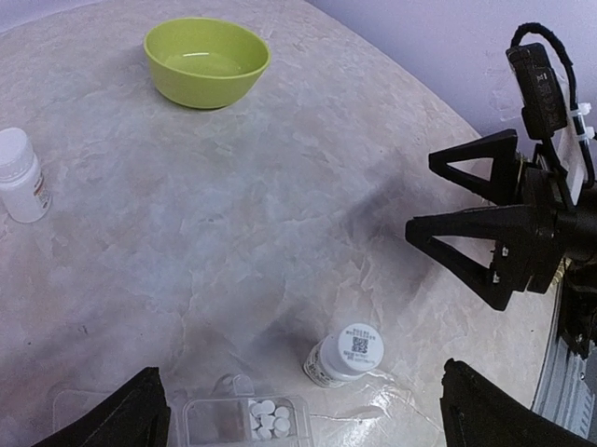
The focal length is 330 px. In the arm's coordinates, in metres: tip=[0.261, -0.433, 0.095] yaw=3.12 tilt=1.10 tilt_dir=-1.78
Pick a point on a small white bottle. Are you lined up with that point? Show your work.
Small white bottle: pixel (25, 196)
Where the gripper would land if it went straight down: (248, 402)
Gap right in the image ~ -0.151 m
Gap up in the image ~ 0.088 m
Image right, in the arm's axes = (cos(yaw), sin(yaw)) = (cos(3.12), sin(3.12)) = (-1.000, 0.022)
Image up, in the arm's axes = (-sin(yaw), cos(yaw)) = (-0.022, -1.000)
Move = gap right * image right + gap up * image up = -0.151 * (-1.000, 0.022) + 0.088 * (-0.022, -1.000) = (0.149, -0.091) m
New position = tip + move = (0.261, -0.433) + (0.149, -0.091) = (0.410, -0.524) m
Distance to move = sqrt(0.149**2 + (-0.091)**2) = 0.175 m
Lined up (within 0.02 m)? 0.175 >= 0.02, so no
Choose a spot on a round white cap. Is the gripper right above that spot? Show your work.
Round white cap: pixel (17, 155)
Where the gripper would land if it went straight down: (248, 402)
Gap right in the image ~ -0.150 m
Gap up in the image ~ 0.094 m
Image right, in the arm's axes = (cos(yaw), sin(yaw)) = (cos(3.12), sin(3.12)) = (-1.000, 0.022)
Image up, in the arm's axes = (-sin(yaw), cos(yaw)) = (-0.022, -1.000)
Move = gap right * image right + gap up * image up = -0.150 * (-1.000, 0.022) + 0.094 * (-0.022, -1.000) = (0.148, -0.097) m
New position = tip + move = (0.261, -0.433) + (0.148, -0.097) = (0.409, -0.530) m
Distance to move = sqrt(0.148**2 + (-0.097)**2) = 0.177 m
Lined up (within 0.02 m)? 0.177 >= 0.02, so no
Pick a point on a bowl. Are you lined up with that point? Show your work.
Bowl: pixel (206, 60)
Where the gripper would land if it went straight down: (248, 402)
Gap right in the image ~ -0.070 m
Gap up in the image ~ 0.288 m
Image right, in the arm's axes = (cos(yaw), sin(yaw)) = (cos(3.12), sin(3.12)) = (-1.000, 0.022)
Image up, in the arm's axes = (-sin(yaw), cos(yaw)) = (-0.022, -1.000)
Move = gap right * image right + gap up * image up = -0.070 * (-1.000, 0.022) + 0.288 * (-0.022, -1.000) = (0.064, -0.290) m
New position = tip + move = (0.261, -0.433) + (0.064, -0.290) = (0.325, -0.723) m
Distance to move = sqrt(0.064**2 + (-0.290)**2) = 0.297 m
Lined up (within 0.02 m)? 0.297 >= 0.02, so no
